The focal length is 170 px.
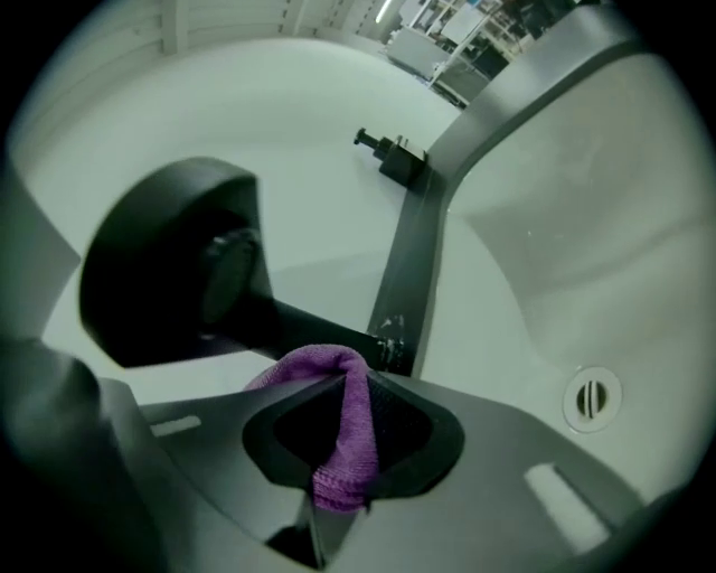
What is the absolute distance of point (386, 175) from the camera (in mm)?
302

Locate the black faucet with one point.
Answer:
(168, 263)

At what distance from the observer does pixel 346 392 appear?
0.319 feet

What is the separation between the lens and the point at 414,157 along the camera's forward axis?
25.5 centimetres

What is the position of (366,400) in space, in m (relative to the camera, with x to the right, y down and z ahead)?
(0.004, 0.073, 0.095)

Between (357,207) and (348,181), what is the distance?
57 millimetres

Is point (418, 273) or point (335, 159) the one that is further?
point (335, 159)

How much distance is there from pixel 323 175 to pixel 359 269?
6.81 inches

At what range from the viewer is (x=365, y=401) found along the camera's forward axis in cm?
9.5

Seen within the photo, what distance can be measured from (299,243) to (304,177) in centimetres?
12.0

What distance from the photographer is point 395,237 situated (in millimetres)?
255

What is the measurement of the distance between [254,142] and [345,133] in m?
0.198

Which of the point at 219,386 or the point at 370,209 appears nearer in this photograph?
the point at 219,386

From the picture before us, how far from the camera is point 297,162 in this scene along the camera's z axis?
23.5 cm

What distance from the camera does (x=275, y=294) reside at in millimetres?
180

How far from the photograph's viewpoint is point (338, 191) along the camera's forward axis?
0.822ft

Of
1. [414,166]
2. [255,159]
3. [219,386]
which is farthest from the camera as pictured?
[414,166]

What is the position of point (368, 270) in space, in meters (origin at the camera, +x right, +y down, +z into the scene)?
(0.013, -0.021, 0.232)
